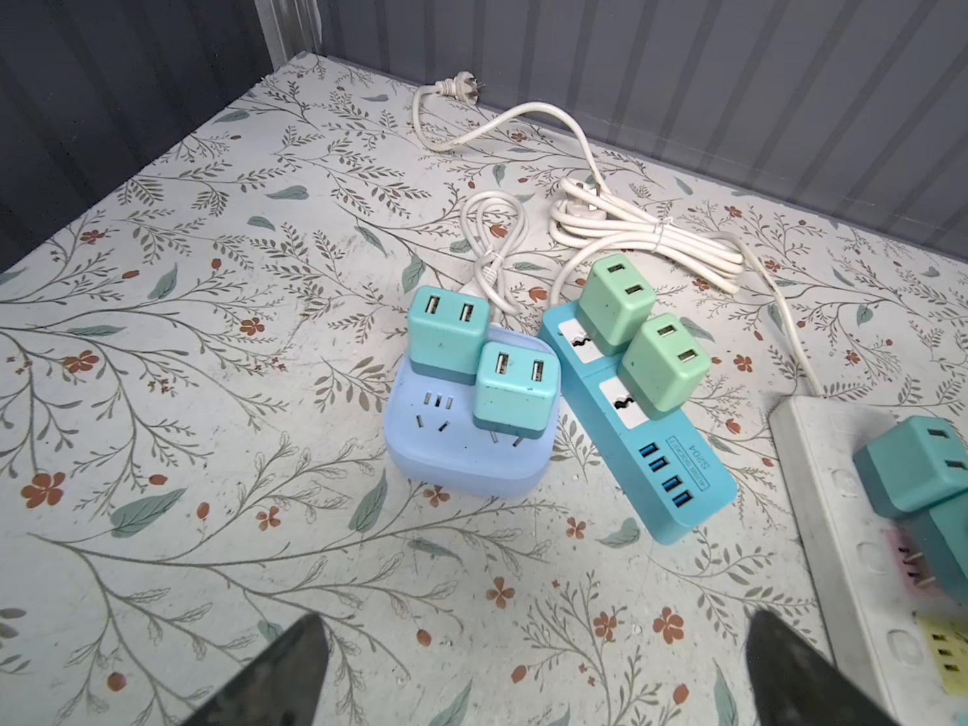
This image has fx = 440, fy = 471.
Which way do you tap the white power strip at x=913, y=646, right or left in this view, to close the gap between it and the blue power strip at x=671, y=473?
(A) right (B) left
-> B
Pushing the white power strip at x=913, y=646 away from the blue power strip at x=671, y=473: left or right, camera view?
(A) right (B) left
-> A
